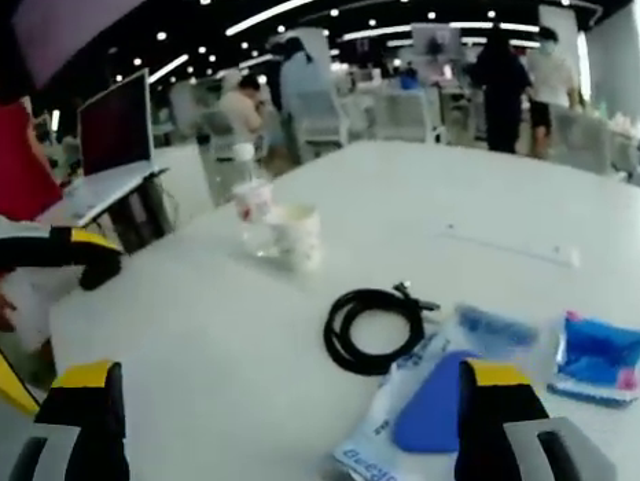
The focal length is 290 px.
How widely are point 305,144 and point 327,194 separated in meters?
2.149

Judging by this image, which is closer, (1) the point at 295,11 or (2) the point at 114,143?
(2) the point at 114,143

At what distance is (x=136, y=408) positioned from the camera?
22.0 centimetres

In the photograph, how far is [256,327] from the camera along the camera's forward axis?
32.1cm

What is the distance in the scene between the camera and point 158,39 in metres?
3.384

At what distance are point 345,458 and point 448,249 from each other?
32.7 centimetres

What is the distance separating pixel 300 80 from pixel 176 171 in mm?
1525

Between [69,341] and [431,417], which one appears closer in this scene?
[431,417]

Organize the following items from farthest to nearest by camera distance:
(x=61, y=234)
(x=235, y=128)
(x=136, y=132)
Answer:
(x=235, y=128) → (x=136, y=132) → (x=61, y=234)

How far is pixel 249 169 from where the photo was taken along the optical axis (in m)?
0.400

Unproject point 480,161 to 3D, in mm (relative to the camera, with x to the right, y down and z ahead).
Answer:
(482, -231, 754)

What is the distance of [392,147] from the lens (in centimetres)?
97.1

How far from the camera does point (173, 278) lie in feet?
1.419

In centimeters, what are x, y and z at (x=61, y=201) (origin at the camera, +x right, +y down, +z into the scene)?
(-70.4, -10.9, 56.0)

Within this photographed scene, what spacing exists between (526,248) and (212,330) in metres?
0.467

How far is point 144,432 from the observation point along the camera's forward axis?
0.197 metres

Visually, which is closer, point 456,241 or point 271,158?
point 456,241

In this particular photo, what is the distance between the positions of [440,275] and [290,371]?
0.737ft

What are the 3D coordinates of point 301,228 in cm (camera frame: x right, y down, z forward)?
(-2.4, -1.5, 37.7)

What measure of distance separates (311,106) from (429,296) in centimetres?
243.5

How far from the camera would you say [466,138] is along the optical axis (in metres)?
2.550

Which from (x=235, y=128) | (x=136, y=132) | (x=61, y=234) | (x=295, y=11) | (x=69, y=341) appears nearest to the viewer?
(x=61, y=234)

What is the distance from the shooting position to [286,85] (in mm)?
2554
